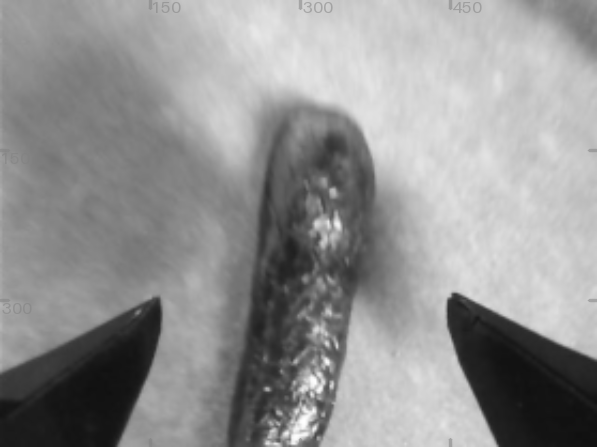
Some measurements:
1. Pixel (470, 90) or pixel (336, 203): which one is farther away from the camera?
pixel (470, 90)
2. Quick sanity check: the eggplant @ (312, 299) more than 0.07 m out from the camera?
yes
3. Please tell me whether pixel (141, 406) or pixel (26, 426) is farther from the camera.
Pixel (141, 406) is more distant.
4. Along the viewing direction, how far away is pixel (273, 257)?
0.147 m or so.
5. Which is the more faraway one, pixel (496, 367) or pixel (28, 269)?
It would be pixel (28, 269).
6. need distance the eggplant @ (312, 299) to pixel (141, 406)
My estimate is 0.086 m.
